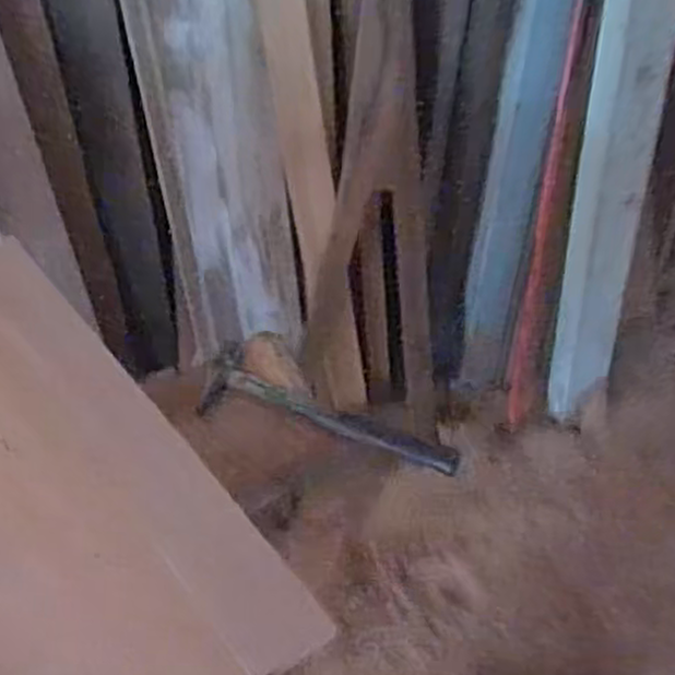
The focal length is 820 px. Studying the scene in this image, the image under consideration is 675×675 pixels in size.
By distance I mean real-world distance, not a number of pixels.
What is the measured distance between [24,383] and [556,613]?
3.632 ft

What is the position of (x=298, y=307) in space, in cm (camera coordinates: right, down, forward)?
(-6.8, -4.0, 145.9)

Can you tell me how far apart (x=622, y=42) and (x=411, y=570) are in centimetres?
90.3

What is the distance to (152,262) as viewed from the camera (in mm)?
1422

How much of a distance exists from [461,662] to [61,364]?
92.5 cm

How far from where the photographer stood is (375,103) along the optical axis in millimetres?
1314

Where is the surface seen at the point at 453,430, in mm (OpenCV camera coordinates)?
(234, 198, 1661)

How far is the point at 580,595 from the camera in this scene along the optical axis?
1.473 metres

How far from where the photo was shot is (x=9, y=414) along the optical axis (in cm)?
71.9

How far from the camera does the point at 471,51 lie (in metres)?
1.381

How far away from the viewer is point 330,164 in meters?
1.314

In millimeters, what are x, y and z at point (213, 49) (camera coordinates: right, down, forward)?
(-168, -366, 1199)

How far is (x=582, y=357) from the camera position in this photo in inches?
64.13

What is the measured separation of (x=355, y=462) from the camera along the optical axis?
5.154 ft

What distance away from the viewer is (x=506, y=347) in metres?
1.655
